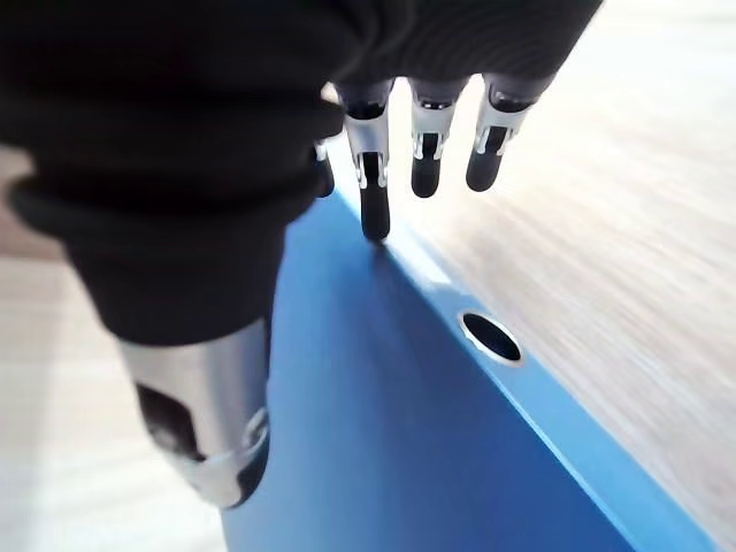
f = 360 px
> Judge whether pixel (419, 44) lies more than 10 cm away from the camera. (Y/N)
N.
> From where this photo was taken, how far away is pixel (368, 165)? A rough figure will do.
Pixel (368, 165) sits about 13 cm away.
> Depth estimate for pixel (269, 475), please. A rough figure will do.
About 18 cm from the camera.
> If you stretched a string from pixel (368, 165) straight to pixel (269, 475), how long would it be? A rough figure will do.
Around 15 cm.
